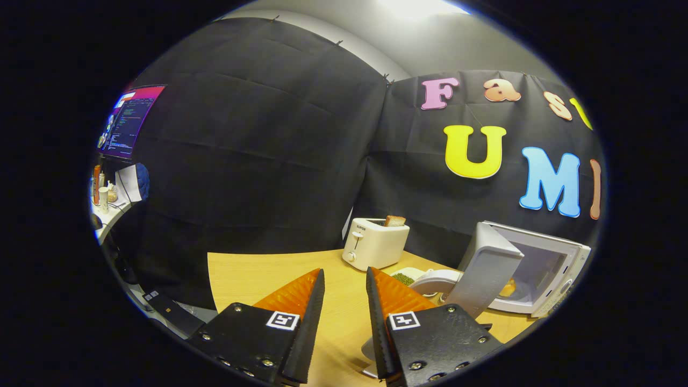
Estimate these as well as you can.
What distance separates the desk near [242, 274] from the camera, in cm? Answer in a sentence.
I'd say 31.1 centimetres.

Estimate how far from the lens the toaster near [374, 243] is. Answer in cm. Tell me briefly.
Around 43.5 centimetres.

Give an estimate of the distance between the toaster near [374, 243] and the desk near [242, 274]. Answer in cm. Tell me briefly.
Approximately 33.7 centimetres.

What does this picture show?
It shows a fisheye view of a gripper over a wooden table with a toaster and an open appliance, in front of black cloth decorated with letters.

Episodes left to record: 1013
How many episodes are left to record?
1013 episodes

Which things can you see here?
A gripper, a wooden table, a toaster with bread in it, an open box-shaped appliance, black cloth, colorful letters and a lit screen.

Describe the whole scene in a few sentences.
A two-fingered gripper with orange and black jaws reaches over a light wooden table holding a white toaster and an open, pale box-shaped appliance. Black cloth hangs behind the table, with colorful letters fixed to it on the right. A lit screen and a cluttered white surface can be seen at the far left.

